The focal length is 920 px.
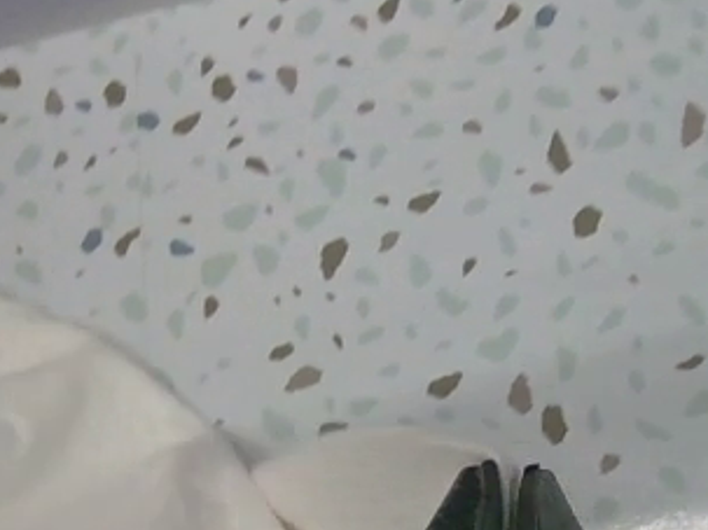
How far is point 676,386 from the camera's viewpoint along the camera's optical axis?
43.4 cm

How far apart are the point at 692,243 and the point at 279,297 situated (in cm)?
22.5

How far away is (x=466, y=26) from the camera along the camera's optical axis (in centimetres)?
55.8

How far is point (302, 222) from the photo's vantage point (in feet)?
1.76

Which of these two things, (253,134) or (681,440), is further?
(253,134)

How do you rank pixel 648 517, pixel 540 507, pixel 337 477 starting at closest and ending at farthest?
pixel 540 507 < pixel 648 517 < pixel 337 477

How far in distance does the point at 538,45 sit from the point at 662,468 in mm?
255

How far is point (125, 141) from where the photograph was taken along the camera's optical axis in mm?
595

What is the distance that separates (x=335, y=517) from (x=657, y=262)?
209mm

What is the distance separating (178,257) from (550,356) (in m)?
0.22

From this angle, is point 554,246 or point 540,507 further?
point 554,246

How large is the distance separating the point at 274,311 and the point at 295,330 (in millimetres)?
17

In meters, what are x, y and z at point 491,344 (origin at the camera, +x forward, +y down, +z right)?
(0.473, 0.041, 0.071)

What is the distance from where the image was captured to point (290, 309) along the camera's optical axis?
20.30 inches

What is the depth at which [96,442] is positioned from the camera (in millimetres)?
503

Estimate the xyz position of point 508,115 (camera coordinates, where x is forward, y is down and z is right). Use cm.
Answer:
(52.4, -8.4, 8.7)

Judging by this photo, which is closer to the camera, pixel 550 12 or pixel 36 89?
pixel 550 12

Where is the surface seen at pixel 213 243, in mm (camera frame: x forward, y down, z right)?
(547, -10, -77)

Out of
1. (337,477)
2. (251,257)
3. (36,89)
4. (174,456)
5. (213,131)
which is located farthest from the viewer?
(36,89)

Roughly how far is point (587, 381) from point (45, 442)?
0.28m

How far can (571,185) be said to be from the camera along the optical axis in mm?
496

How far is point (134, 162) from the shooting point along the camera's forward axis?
587mm

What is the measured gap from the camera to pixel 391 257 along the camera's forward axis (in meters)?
0.51
